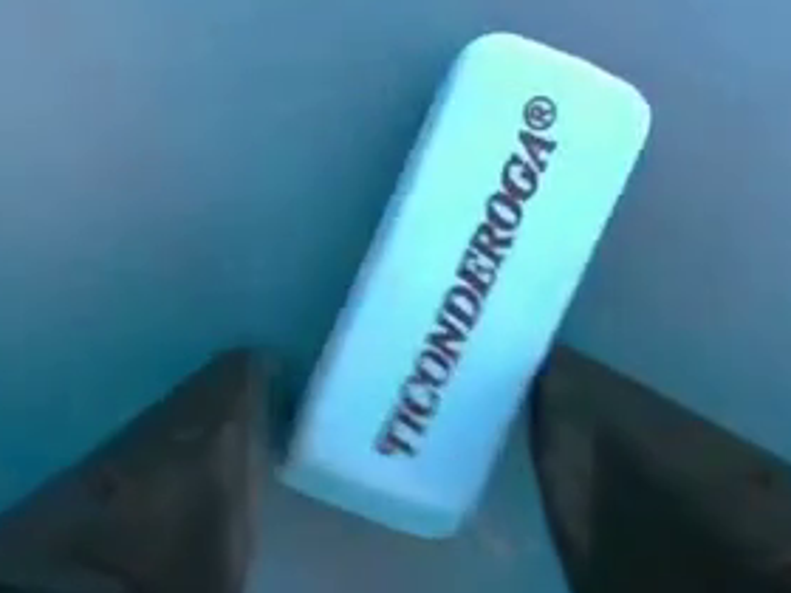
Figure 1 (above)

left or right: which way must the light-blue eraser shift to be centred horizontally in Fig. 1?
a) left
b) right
a) left
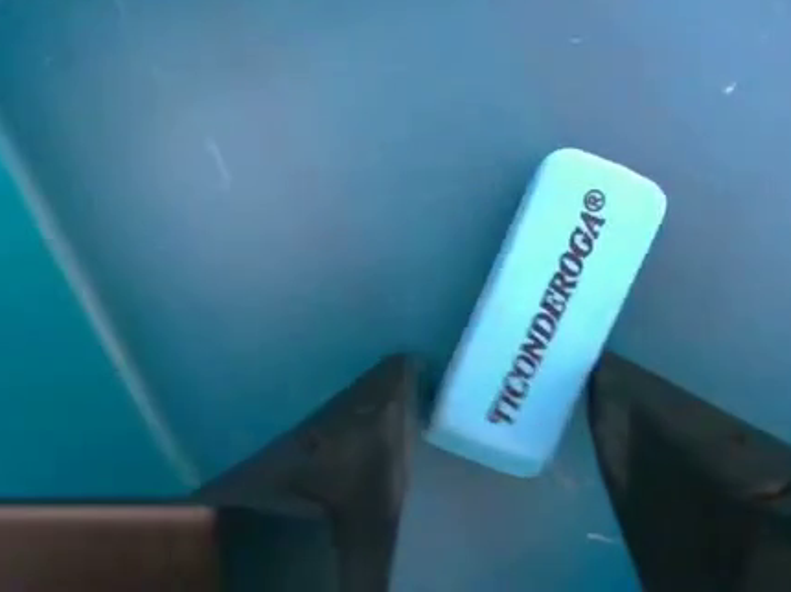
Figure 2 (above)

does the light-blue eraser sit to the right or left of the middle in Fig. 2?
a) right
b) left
a) right
